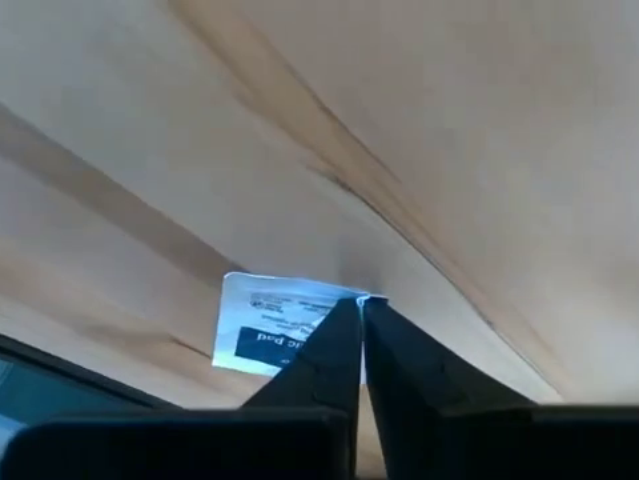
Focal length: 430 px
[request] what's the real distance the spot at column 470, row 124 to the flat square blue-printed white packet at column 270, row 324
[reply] 0.070 metres
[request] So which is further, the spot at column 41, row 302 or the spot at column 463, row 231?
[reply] the spot at column 41, row 302
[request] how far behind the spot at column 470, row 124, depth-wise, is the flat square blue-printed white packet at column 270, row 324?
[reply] 0.043 metres
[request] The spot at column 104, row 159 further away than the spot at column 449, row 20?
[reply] yes
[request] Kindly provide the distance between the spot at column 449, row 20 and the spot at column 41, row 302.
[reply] 0.124 metres
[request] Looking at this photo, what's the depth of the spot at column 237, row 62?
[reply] 0.064 metres
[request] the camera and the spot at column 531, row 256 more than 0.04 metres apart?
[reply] yes
